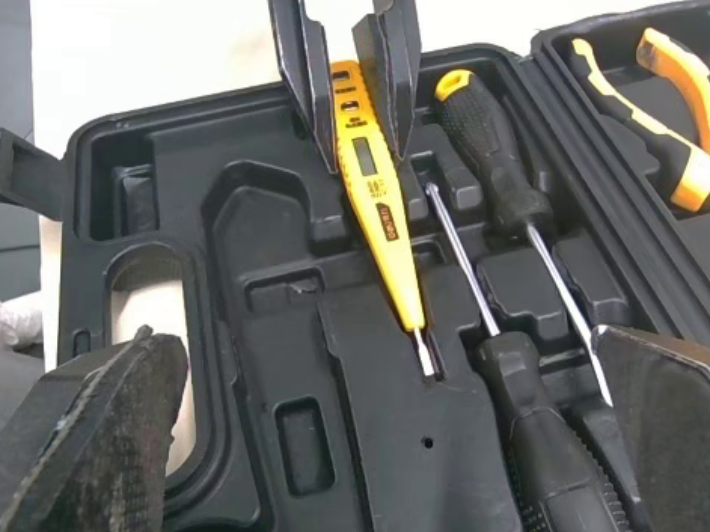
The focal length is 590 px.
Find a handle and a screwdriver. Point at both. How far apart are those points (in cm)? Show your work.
Handle: pixel (477, 125), depth ~ 22.8 cm
Screwdriver: pixel (367, 166), depth ~ 20.8 cm
Gap across the image ~ 4.7 cm
Depth gap = 22.8 - 20.8 = 2.0 cm
Straight-line distance = sqrt(gap across the image**2 + depth gap**2) = sqrt(4.7**2 + 2.0**2) = 5.1 cm
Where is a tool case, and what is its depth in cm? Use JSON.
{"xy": [342, 514], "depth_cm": 16.6}
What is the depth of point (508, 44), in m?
0.29
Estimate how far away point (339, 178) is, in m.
0.22
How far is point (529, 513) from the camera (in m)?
0.16
